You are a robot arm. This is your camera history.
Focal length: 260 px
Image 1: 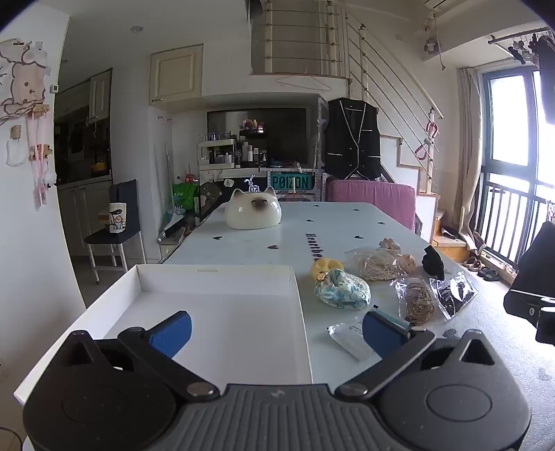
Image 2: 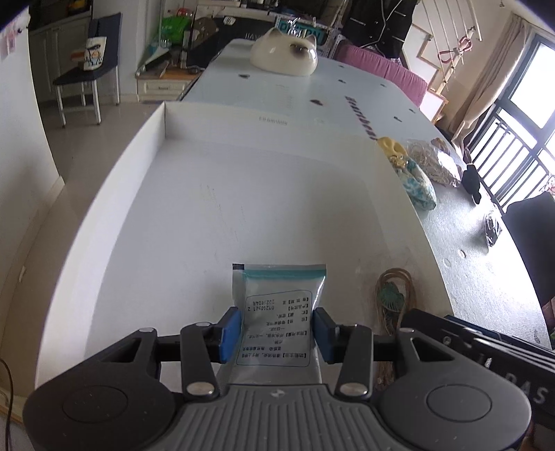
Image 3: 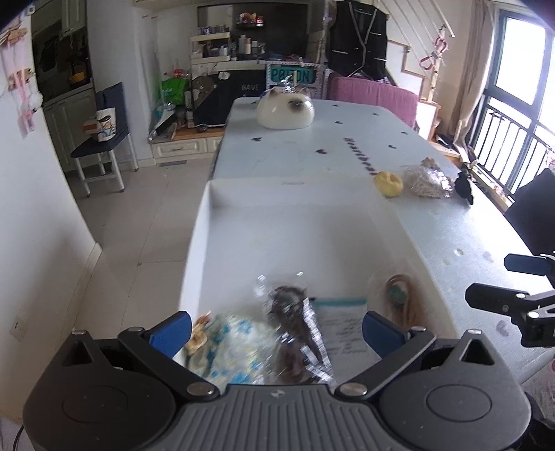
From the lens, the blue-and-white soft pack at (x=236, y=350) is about 21.4 cm away.
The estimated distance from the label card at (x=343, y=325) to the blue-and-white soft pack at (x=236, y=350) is 11.7 cm.
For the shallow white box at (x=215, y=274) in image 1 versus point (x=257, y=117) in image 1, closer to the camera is the shallow white box at (x=215, y=274) in image 1.
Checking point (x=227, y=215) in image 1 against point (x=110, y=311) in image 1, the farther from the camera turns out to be point (x=227, y=215) in image 1.
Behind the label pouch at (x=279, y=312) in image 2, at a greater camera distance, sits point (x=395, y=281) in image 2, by 5.5 cm.
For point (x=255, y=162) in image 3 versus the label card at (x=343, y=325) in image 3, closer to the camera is the label card at (x=343, y=325) in image 3.
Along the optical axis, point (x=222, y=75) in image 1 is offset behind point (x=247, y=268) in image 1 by 126.1 cm.
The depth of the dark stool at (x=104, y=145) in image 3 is 142.5 cm.
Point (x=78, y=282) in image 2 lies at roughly 13.0 cm from the camera.
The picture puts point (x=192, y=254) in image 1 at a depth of 59.6 cm.
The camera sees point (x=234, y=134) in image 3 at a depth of 66.1 cm.
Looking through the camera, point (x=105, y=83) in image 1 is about 163.1 cm away.
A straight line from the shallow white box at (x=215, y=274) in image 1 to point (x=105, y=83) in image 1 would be 252.2 cm long.
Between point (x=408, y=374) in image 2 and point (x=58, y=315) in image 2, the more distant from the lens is point (x=58, y=315) in image 2.
